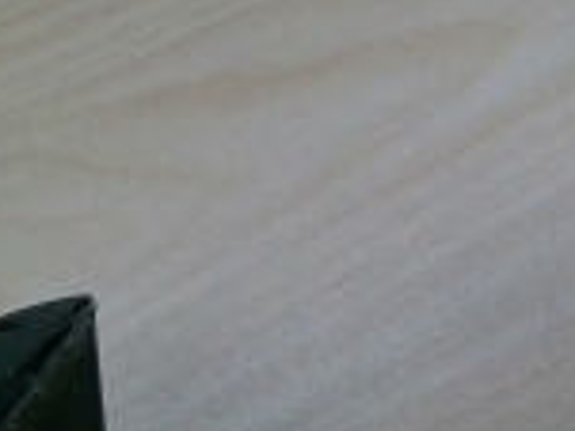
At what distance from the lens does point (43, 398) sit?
7.9 cm

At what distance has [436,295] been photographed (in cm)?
12.0

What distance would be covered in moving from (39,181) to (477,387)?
80 millimetres

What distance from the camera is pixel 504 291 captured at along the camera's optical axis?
118mm

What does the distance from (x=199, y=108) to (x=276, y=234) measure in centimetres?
2.9

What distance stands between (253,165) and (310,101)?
0.016 meters

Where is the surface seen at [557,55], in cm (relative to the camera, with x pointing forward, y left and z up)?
(13.9, -4.6, 2.7)

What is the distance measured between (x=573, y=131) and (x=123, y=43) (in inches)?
3.19

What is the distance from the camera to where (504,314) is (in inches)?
4.58

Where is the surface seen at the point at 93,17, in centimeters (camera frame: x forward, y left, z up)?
(16.1, 3.6, 3.6)

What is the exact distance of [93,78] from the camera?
0.153 m

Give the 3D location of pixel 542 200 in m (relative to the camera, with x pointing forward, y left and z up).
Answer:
(0.125, -0.039, 0.002)

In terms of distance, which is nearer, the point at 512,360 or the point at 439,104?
the point at 512,360

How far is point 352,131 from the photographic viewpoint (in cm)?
13.7

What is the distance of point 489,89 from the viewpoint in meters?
0.137

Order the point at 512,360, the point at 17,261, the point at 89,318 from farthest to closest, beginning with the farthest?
the point at 17,261, the point at 512,360, the point at 89,318

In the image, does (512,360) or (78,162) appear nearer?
(512,360)

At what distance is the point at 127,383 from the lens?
12.1 centimetres

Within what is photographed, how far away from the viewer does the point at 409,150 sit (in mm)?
134

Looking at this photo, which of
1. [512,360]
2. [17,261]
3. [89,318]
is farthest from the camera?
[17,261]

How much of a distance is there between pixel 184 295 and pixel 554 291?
0.181 ft

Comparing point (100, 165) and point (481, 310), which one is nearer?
point (481, 310)
